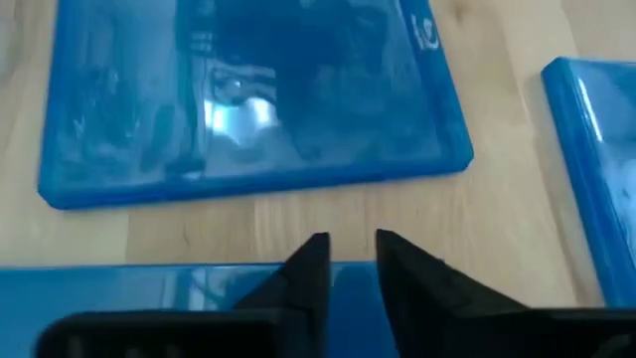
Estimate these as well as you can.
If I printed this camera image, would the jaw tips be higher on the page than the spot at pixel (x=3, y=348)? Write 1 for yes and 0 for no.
1

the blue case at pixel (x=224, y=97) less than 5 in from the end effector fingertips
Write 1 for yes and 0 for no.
1

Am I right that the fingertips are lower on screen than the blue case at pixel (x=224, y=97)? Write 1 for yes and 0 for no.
1

